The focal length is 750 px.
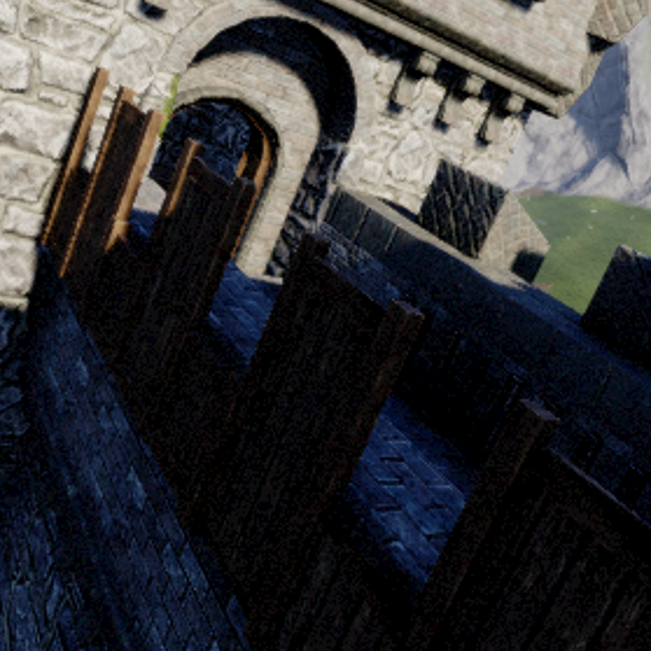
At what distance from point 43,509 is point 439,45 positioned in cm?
812

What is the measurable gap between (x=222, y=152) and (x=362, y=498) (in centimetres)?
1367

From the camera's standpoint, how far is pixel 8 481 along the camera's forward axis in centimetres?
1065

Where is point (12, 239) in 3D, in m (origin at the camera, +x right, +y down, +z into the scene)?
(-3.82, -1.10, 8.93)

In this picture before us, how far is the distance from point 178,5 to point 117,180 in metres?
2.68

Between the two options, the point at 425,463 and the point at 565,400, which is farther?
the point at 565,400

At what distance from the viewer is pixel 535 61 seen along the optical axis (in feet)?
36.7

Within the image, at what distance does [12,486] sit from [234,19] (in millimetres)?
7030

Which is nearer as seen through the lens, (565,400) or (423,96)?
(565,400)

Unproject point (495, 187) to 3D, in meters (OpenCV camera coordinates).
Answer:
(2.14, -1.79, 9.33)

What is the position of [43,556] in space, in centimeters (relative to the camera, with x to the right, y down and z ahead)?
(-342, 270, 939)

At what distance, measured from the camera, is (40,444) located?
8802 mm

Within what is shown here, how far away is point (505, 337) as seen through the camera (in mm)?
8243

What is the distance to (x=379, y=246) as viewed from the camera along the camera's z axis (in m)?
9.99

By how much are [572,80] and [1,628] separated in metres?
11.5

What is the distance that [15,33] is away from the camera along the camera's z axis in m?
7.77

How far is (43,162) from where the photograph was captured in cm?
864

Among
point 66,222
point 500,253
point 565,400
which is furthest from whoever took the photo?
point 500,253

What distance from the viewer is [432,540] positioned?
14.5ft

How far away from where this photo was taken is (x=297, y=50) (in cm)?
1037

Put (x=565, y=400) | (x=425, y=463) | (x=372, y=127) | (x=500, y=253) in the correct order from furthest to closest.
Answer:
(x=372, y=127) > (x=500, y=253) > (x=565, y=400) > (x=425, y=463)

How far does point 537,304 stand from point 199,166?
172 inches

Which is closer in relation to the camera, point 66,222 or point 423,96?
point 66,222
